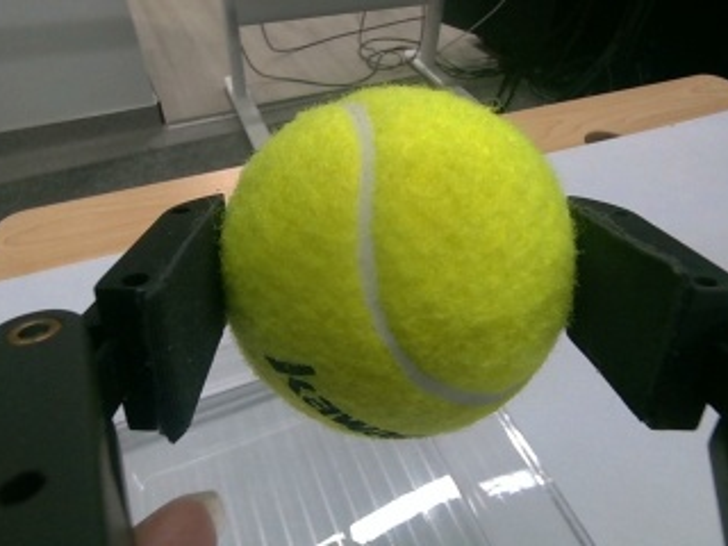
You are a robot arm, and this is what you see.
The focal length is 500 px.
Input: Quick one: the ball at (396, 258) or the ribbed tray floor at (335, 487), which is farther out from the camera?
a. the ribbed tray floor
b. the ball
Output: a. the ribbed tray floor
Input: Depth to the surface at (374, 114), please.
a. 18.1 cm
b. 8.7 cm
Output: b. 8.7 cm
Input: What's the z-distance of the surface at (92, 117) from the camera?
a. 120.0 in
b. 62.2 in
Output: b. 62.2 in
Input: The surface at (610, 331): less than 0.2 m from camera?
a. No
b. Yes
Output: b. Yes
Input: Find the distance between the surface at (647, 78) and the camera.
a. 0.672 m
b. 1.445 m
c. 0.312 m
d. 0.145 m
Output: b. 1.445 m
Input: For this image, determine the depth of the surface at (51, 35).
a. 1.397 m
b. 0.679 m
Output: a. 1.397 m
